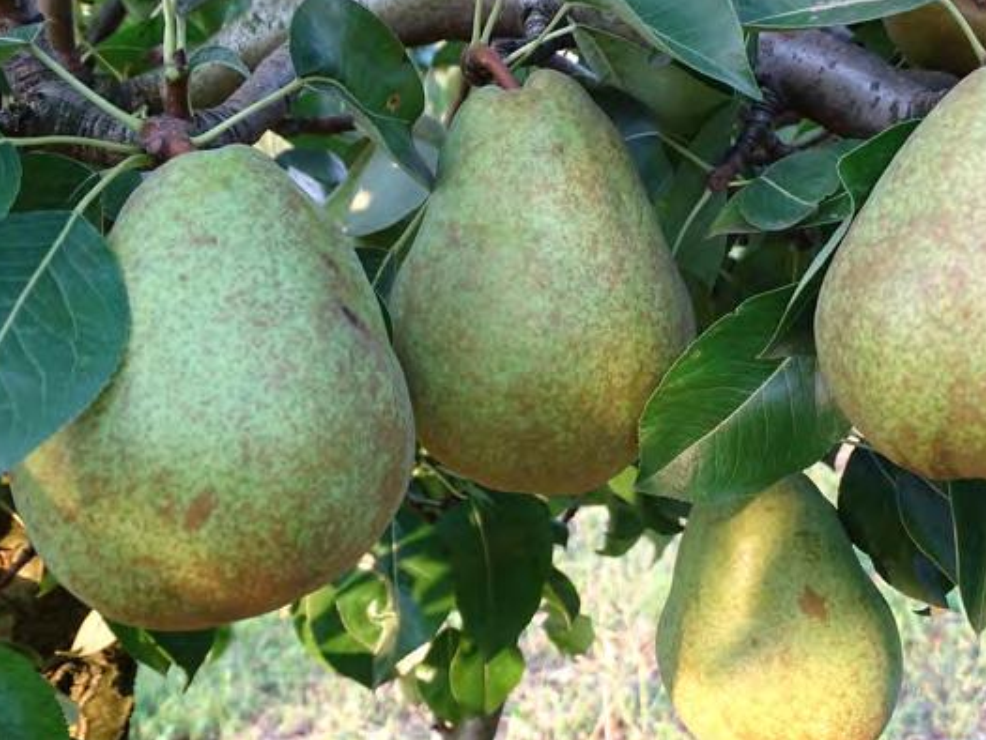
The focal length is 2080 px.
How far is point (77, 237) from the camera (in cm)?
45.3
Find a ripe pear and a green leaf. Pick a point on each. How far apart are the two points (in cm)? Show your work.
Ripe pear: at (226, 410), depth ~ 42.5 cm
Green leaf: at (857, 194), depth ~ 46.2 cm
Offset across the image ~ 14.1 cm
Depth offset = 46.2 - 42.5 = 3.7 cm
Straight-line distance = sqrt(offset across the image**2 + depth offset**2) = sqrt(14.1**2 + 3.7**2) = 14.6 cm
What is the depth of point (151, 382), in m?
0.427
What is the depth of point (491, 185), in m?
0.503
